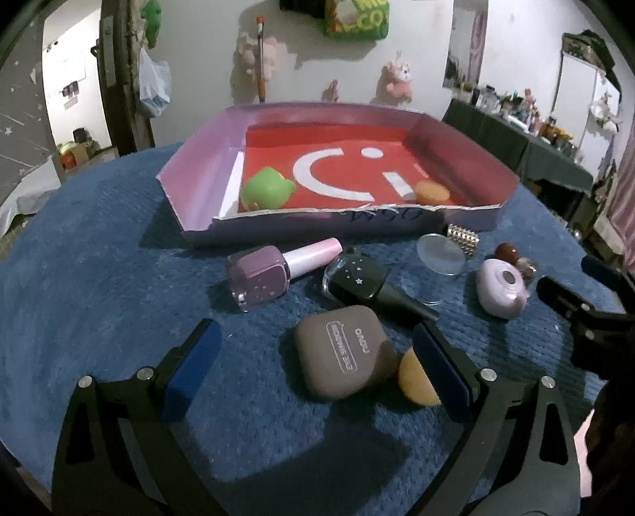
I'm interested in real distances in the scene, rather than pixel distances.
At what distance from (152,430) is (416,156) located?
0.400 meters

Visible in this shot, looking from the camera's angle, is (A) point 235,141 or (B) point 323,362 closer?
(B) point 323,362

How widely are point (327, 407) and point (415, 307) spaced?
78 mm

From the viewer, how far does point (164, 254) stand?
0.181 metres

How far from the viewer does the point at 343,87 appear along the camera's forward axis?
1.123 metres

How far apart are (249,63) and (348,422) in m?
1.330

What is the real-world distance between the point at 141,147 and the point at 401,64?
52.73 inches

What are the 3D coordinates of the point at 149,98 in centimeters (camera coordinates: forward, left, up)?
(59.2, 59.2, 55.4)

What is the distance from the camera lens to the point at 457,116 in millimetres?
1154

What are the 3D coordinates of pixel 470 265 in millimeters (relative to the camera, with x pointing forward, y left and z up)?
(185, -136, -11)

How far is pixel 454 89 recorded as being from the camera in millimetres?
1122

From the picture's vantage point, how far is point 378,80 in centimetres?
110.0

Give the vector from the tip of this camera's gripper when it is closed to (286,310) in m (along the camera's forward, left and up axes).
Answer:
(0.022, 0.018, -0.002)

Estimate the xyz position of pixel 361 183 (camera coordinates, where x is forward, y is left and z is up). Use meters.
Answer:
(0.269, -0.052, 0.079)

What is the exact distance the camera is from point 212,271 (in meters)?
0.172

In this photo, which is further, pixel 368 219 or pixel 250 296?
pixel 368 219

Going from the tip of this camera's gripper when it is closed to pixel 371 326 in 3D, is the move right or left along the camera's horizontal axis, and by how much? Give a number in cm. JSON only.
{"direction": "right", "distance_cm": 3.1}

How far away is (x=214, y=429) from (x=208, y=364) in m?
0.044

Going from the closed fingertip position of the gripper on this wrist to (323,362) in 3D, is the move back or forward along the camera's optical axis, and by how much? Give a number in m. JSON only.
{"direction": "back", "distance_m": 0.019}

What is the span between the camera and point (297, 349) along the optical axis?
0.403ft

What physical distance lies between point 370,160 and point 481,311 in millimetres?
244

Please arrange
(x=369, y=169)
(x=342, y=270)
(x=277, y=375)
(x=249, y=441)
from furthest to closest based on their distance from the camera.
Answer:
(x=369, y=169) → (x=342, y=270) → (x=277, y=375) → (x=249, y=441)

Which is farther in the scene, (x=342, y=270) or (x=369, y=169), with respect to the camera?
(x=369, y=169)

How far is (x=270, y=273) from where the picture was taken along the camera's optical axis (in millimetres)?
141

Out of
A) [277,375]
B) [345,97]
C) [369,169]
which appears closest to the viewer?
[277,375]

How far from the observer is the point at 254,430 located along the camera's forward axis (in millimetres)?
98

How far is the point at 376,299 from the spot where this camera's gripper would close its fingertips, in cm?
4.1
